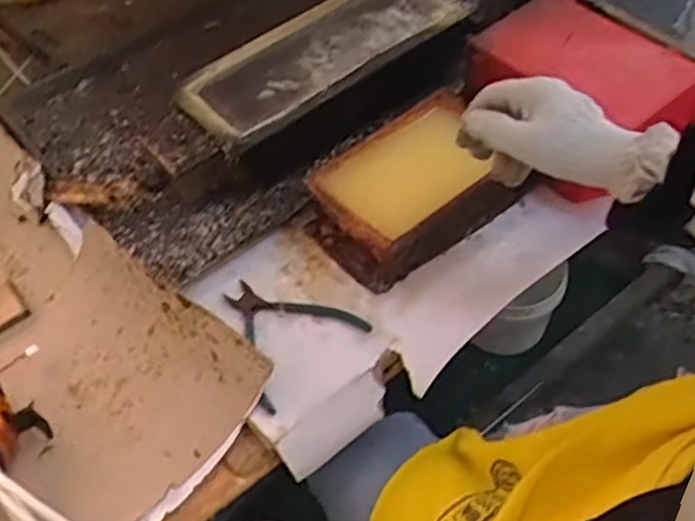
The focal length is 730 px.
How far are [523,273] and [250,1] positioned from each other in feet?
2.046

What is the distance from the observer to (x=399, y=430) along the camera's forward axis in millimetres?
777

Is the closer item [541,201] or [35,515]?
[35,515]

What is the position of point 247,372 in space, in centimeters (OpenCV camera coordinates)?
(-9.2, 10.4, 67.7)

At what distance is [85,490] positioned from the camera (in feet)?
2.225

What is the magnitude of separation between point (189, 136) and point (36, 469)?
1.223ft

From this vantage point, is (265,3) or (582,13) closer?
(582,13)

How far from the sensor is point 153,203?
0.854 meters

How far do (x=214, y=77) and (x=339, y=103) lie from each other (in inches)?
9.29

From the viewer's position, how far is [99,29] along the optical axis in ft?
3.622

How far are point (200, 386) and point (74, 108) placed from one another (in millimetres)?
447

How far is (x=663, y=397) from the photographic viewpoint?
23.41 inches

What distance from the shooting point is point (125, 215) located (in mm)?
828

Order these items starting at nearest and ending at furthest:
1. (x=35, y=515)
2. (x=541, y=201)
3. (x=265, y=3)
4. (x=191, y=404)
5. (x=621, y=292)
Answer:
(x=35, y=515)
(x=191, y=404)
(x=541, y=201)
(x=265, y=3)
(x=621, y=292)

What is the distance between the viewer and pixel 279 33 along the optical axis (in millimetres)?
882

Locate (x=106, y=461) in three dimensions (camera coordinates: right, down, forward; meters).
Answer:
(-0.229, 0.190, 0.696)

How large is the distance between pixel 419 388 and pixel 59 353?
0.378 metres

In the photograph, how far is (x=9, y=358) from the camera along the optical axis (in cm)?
76.2

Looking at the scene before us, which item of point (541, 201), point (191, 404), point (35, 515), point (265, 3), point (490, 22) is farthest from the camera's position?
point (265, 3)

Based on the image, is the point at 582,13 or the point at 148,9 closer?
the point at 582,13

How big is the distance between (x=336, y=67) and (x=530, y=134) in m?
0.346

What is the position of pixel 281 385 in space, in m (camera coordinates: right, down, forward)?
(-0.062, 0.117, 0.685)

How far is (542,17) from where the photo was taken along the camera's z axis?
32.49 inches
